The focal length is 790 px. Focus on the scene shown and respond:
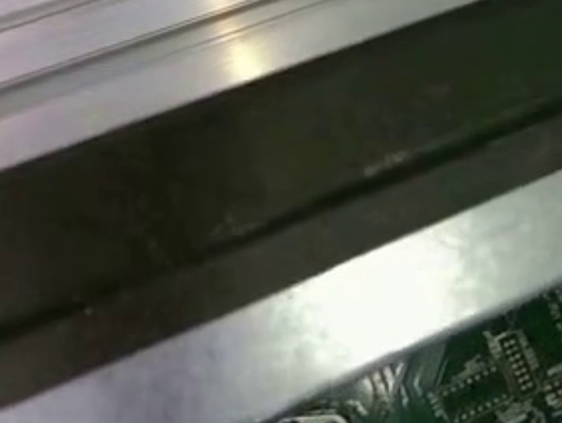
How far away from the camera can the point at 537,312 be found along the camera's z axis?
226mm

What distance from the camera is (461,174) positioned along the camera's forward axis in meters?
0.05

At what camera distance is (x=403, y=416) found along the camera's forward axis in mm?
211

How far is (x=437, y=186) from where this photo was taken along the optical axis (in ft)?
0.16

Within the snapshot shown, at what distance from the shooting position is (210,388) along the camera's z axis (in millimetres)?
45

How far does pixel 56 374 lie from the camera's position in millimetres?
42

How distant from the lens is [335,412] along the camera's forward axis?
0.672ft

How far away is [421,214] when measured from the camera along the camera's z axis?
1.94 inches

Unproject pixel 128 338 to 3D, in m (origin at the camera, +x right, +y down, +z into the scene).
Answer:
(-0.008, 0.007, 0.043)

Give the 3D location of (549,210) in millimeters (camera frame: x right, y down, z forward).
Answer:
(17, 0, 52)

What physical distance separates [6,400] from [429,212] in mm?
27

